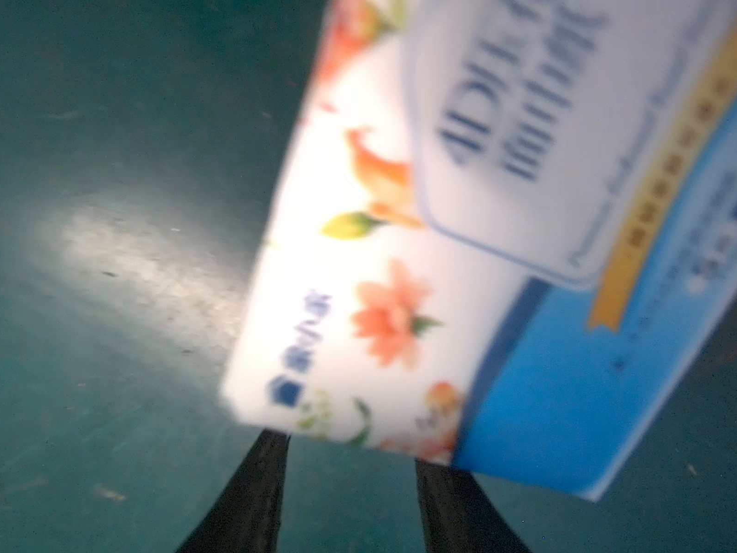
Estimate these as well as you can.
Operator: Work out how far the spot at pixel 447,457 is from the camera's viewpoint. A rough figure will do.
Robot: The spot at pixel 447,457 is at a depth of 7 cm.
Operator: Work out how far the spot at pixel 78,477 is from the camera's viewpoint. A rough figure will do.
Robot: The spot at pixel 78,477 is at a depth of 13 cm.
Operator: Work out how far the spot at pixel 17,113 is from the camera's viewpoint. A rough figure will do.
Robot: The spot at pixel 17,113 is at a depth of 9 cm.
Operator: Work out how far the spot at pixel 213,357 is from the camera's viewpoint. A rough figure will do.
Robot: The spot at pixel 213,357 is at a depth of 13 cm.
Operator: Work out how far the spot at pixel 107,34 is from the camera's viewpoint. A rough figure will do.
Robot: The spot at pixel 107,34 is at a depth of 9 cm.
